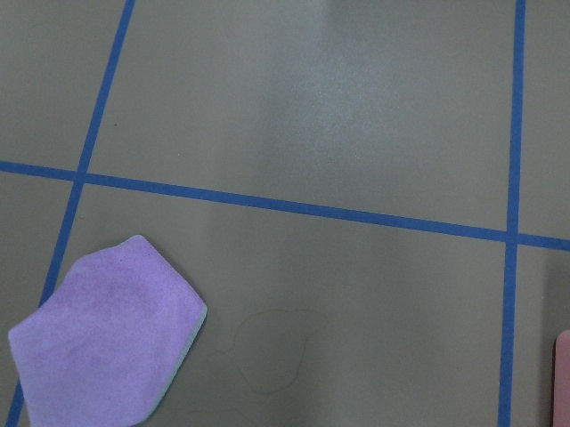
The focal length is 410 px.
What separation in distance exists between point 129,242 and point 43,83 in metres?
0.195

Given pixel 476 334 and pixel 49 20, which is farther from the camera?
pixel 49 20

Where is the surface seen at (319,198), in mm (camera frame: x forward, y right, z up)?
(375, 30, 12)

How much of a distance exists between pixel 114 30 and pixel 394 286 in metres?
0.373

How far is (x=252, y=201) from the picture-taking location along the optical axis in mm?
377

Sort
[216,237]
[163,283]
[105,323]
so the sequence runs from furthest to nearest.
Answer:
1. [216,237]
2. [163,283]
3. [105,323]

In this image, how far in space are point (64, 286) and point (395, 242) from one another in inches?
10.47

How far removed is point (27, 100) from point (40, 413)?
28.9cm

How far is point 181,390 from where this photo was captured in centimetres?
34.4

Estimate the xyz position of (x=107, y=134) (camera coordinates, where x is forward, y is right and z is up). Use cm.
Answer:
(39.6, -17.2, 7.5)

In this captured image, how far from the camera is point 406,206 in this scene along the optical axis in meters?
0.371

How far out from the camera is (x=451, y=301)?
1.155ft

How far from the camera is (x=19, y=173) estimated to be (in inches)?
15.36

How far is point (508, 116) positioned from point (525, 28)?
0.319 ft

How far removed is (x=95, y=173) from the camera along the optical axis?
388 millimetres

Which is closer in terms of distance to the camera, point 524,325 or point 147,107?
point 524,325

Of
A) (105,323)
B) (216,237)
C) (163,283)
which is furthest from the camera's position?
(216,237)

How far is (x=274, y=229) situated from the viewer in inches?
14.59

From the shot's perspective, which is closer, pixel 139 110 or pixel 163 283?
pixel 163 283

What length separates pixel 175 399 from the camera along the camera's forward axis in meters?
0.342

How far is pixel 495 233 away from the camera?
1.192 ft

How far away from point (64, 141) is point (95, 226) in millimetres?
92

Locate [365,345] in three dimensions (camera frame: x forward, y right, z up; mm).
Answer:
(347, 67, -113)
